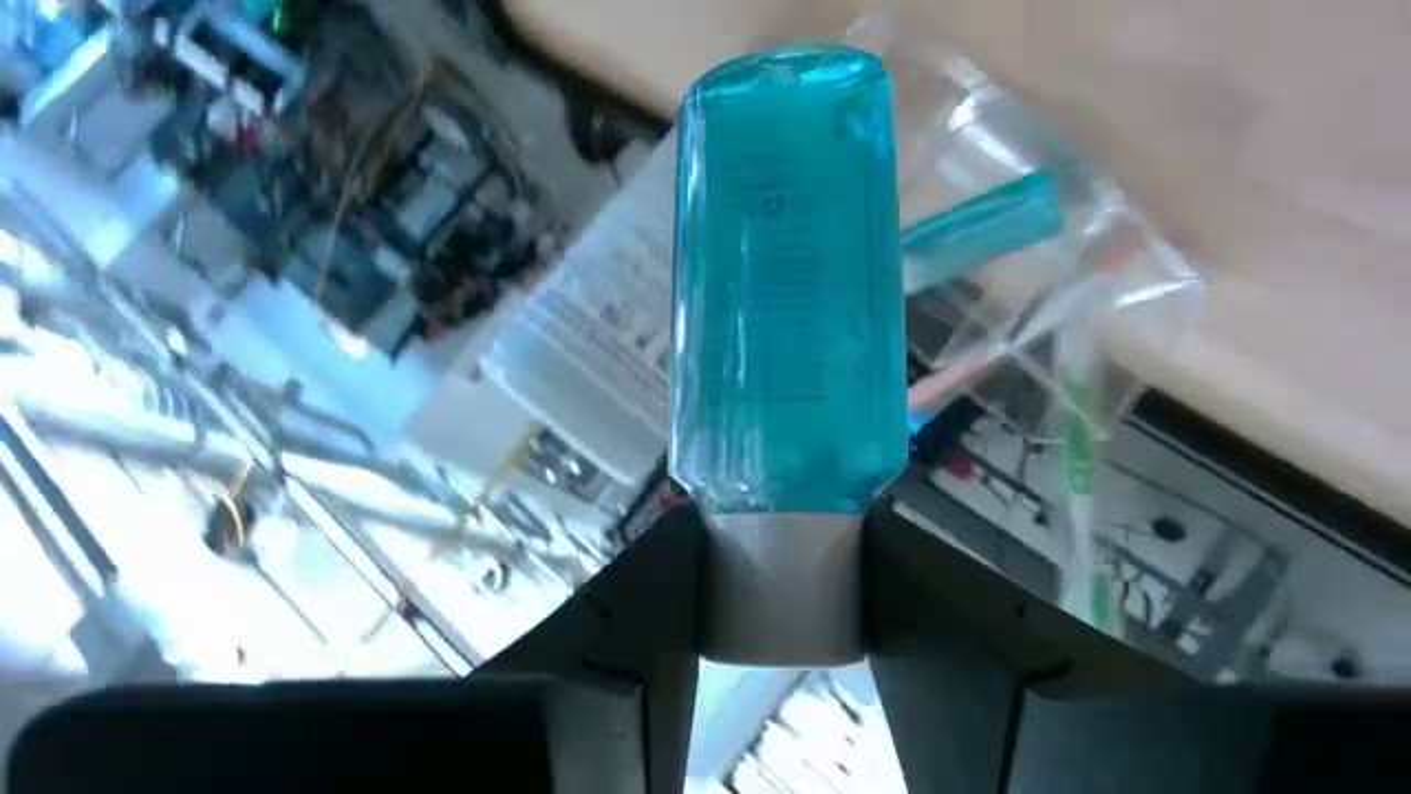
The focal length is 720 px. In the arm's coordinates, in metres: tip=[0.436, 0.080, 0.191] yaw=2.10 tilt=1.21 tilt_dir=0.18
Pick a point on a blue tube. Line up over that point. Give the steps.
Blue tube: pixel (788, 287)
Going straight down, the gripper lands: above the image
Offset right in the image ≈ -0.022 m
Offset up in the image ≈ 0.018 m (measured in the arm's xy plane; from this camera angle, the point appears below the landing spot)
Image right, in the arm's axes = (cos(yaw), sin(yaw)) = (cos(2.10), sin(2.10)) = (-0.505, 0.863)
Image up, in the arm's axes = (-sin(yaw), cos(yaw)) = (-0.863, -0.505)
Move = offset right × image right + offset up × image up = -0.022 × (-0.505, 0.863) + 0.018 × (-0.863, -0.505) = (-0.004, -0.028) m
Goal = tip + move = (0.436, 0.080) + (-0.004, -0.028) = (0.432, 0.052) m
Distance to move = √((-0.004)² + (-0.028)²) = 0.028 m
Already lined up (within 0.02 m)? 0.028 ≥ 0.02, so no
